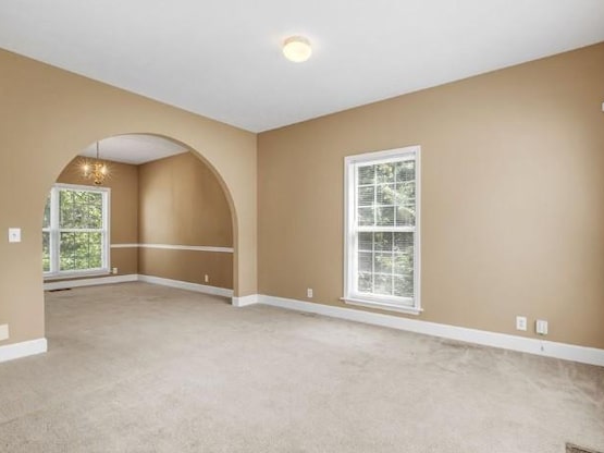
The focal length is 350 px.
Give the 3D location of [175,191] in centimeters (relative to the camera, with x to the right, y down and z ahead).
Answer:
(-258, -73, 730)

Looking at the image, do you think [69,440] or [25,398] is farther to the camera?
[25,398]

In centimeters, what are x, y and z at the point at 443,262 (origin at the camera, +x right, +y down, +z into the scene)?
(152, 39, 374)

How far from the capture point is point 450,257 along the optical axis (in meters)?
3.70

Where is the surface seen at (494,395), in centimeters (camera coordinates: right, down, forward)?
(134, 117, 240)

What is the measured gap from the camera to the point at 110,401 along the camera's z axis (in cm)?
239

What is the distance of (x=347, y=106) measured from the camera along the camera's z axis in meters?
4.46

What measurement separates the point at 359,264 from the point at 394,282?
0.53 meters

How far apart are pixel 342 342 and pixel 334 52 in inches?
109

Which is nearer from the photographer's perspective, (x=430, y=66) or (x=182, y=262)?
(x=430, y=66)

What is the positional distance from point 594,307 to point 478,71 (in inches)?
94.9

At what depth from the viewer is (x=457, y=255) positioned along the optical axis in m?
3.65

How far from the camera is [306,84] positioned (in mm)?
3840

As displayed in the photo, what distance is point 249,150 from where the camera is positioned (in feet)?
18.2

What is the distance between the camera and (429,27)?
109 inches

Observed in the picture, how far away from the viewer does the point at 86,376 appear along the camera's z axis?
2.81 m

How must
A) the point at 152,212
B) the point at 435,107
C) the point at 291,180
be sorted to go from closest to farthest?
the point at 435,107, the point at 291,180, the point at 152,212

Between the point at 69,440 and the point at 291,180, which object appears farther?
the point at 291,180

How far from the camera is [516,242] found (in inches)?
130

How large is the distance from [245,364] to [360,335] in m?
1.36

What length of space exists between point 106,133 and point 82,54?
2.63 feet

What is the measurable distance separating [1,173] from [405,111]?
4.02 metres

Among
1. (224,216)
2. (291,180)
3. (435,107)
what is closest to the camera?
(435,107)
